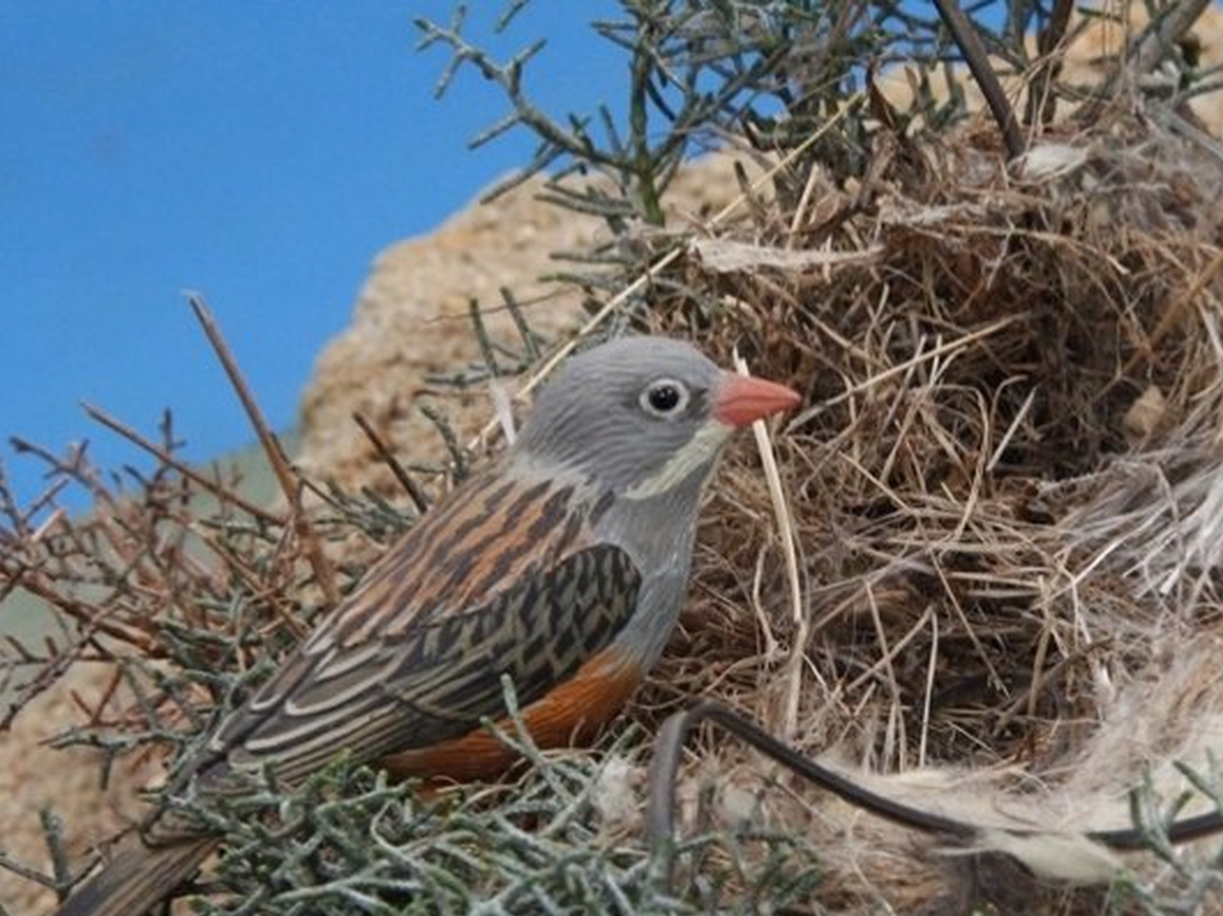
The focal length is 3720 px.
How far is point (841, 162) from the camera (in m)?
0.62
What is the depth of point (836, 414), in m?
0.62
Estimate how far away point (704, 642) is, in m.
0.60
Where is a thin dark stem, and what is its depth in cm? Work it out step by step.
Pixel: (271, 448)
Edges: (197, 294), (338, 598)
Apparent size = sqrt((338 - 197)^2 + (598 - 294)^2) = 335 px
True size: about 5.3 cm
Distance = focal length * true size / apparent size = 3720 * 5.3 / 335 = 58.9 cm
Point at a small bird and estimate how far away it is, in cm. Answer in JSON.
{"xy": [460, 628], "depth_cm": 55.5}
